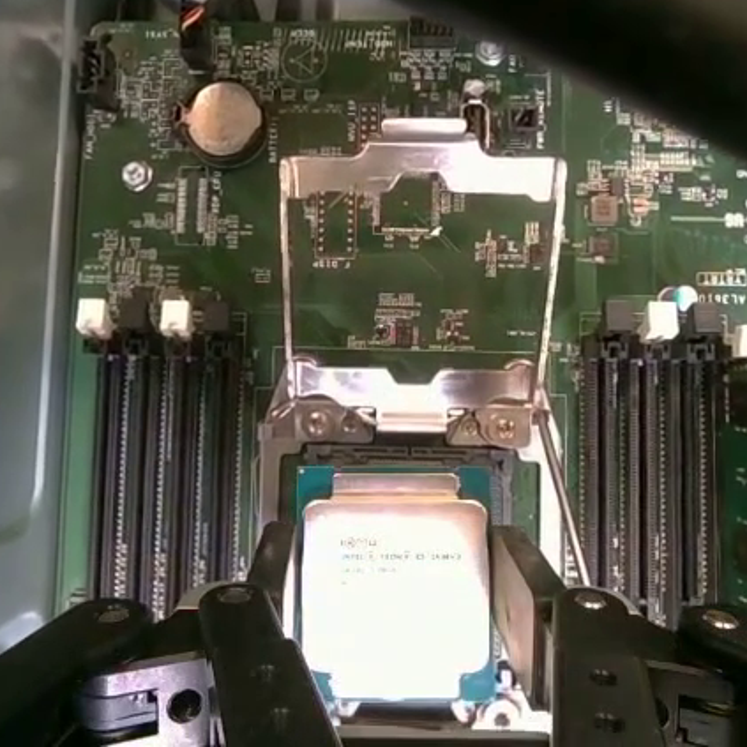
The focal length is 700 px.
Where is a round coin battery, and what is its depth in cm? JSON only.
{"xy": [225, 122], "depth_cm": 18.1}
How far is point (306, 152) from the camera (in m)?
0.185
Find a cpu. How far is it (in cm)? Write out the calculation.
Location: (396, 597)
Edges: (390, 459), (394, 703)
Size in the image = sqrt((394 - 390)^2 + (703 - 459)^2) = 244 px
True size ≈ 5.3 cm
Distance = focal length * true size / size in the image = 700 * 5.3 / 244 = 15.2 cm
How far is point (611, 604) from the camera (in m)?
0.113
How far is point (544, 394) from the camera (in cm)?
17.6
